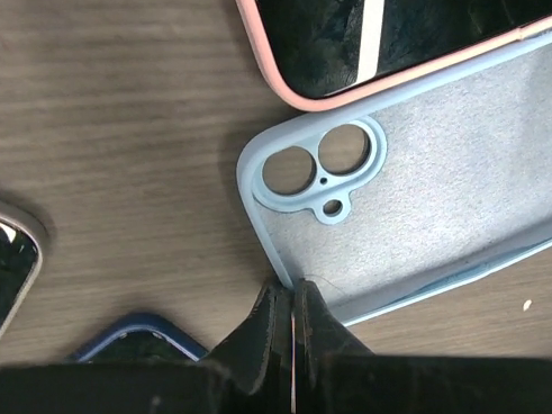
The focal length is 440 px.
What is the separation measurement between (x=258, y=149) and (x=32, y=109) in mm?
57

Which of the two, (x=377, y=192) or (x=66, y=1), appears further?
(x=377, y=192)

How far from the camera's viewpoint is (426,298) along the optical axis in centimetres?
17.0

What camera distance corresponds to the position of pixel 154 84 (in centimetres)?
11.6

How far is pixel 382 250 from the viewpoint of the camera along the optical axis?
0.499 ft

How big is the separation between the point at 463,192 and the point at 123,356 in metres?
0.127

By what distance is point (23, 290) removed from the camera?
0.128 metres

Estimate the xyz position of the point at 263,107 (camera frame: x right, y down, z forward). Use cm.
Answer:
(-0.3, -2.7, 12.4)

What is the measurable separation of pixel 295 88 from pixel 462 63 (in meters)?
0.047

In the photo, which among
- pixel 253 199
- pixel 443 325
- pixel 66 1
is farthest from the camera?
pixel 443 325

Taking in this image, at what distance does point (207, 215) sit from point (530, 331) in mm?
158

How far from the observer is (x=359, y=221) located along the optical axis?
0.145m

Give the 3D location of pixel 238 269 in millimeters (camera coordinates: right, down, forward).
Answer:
(-12, 21, 147)

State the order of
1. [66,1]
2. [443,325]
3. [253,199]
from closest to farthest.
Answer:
1. [66,1]
2. [253,199]
3. [443,325]

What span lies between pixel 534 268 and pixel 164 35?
162mm

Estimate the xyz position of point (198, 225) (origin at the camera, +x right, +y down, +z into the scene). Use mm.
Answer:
(-24, 6, 137)

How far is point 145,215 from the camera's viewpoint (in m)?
0.132

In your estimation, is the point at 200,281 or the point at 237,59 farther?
the point at 200,281

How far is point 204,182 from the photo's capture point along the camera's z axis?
131mm

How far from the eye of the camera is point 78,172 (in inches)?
4.84

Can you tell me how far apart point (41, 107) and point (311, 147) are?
0.071 m

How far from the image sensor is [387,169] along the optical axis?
138mm
